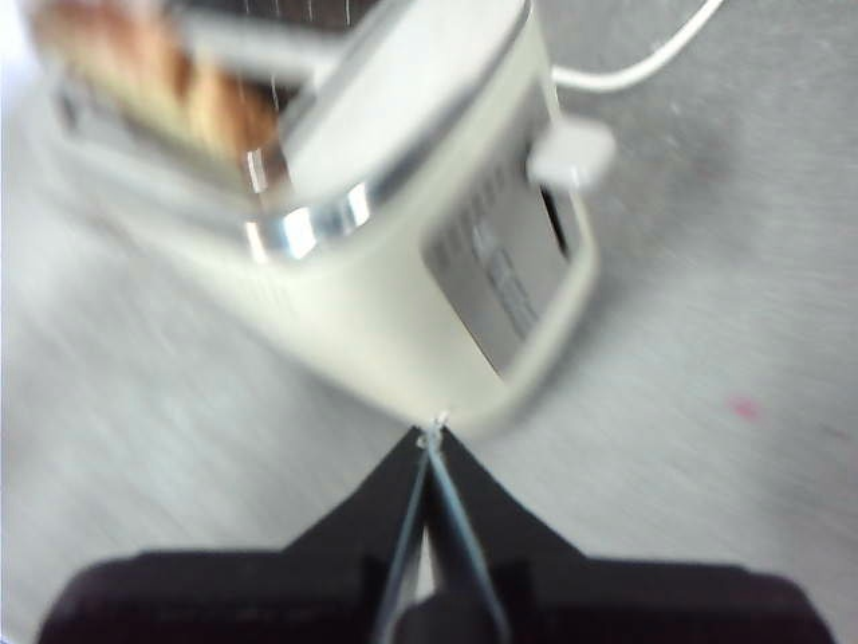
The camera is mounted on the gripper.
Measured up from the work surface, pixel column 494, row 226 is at 128 millimetres.
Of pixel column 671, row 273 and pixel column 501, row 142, pixel column 501, row 142 is higher.
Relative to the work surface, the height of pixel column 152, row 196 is 185 millimetres.
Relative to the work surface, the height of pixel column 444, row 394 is 70 millimetres.
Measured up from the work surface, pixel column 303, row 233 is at 180 millimetres.
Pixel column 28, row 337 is 0 millimetres above the work surface.
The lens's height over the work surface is 306 millimetres.
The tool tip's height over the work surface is 187 millimetres.
